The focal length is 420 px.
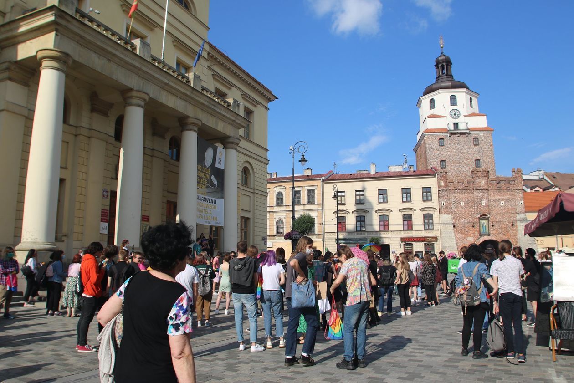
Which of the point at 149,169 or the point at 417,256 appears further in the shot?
the point at 149,169

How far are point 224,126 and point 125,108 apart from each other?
6.83 meters

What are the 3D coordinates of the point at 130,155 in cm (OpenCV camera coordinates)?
(-631, -145, 1669)

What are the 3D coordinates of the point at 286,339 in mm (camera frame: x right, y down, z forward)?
(-4, 2302, 6457)

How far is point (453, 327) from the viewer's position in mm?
10242

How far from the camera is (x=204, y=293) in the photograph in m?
9.09

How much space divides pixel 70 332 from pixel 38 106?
28.2 ft

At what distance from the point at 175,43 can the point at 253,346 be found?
2066 centimetres

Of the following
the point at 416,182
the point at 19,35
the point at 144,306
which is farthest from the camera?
the point at 416,182

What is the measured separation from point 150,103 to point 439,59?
64.6 m

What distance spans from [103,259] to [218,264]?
10.2 meters

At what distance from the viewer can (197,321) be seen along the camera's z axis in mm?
10656

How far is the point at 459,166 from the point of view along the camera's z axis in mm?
59594

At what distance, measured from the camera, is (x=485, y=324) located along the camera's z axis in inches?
384

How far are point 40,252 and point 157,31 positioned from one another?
1440 cm

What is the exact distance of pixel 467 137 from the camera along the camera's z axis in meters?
60.6

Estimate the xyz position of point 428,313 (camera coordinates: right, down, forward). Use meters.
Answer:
(4.49, 3.87, 13.15)

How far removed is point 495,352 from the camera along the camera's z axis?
689cm

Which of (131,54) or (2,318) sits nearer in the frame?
(2,318)

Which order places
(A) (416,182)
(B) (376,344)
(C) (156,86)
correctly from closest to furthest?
(B) (376,344) → (C) (156,86) → (A) (416,182)

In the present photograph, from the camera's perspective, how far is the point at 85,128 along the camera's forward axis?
58.9ft

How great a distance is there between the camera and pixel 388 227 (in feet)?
177

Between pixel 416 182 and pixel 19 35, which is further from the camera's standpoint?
pixel 416 182
